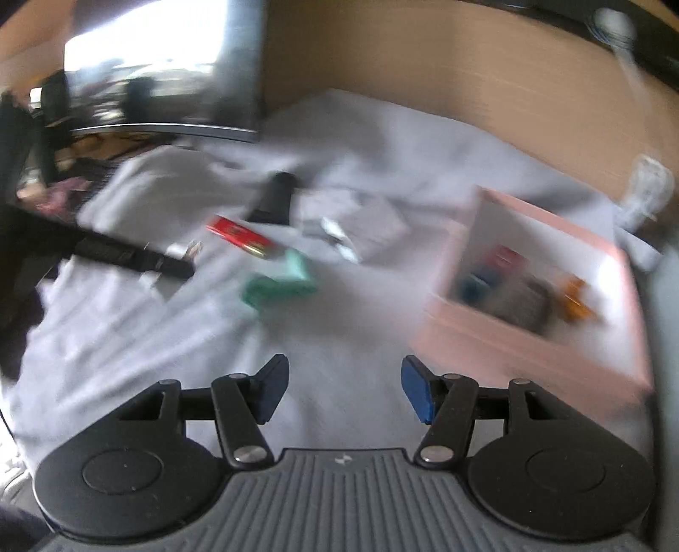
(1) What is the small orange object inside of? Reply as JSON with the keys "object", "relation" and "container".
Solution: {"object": "small orange object", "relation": "in", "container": "pink box"}
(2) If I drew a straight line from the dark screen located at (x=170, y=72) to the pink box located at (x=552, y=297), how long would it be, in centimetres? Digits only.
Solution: 62.0
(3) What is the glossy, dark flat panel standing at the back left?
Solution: It is a monitor or display screen.
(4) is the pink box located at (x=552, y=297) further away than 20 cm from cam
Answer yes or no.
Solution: yes
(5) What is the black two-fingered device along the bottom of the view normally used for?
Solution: It is a gripper, used for grasping and moving objects.
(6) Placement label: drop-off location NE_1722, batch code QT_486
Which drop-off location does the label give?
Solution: The label gives the drop-off location as NE_1722.
